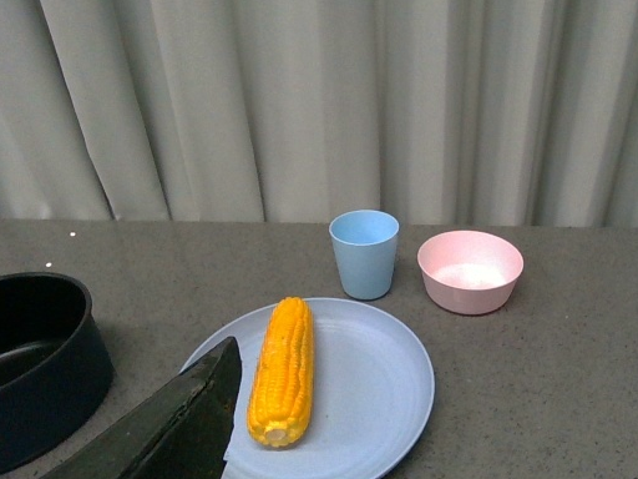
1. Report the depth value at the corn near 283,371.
40.5 cm
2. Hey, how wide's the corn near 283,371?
4.8 cm
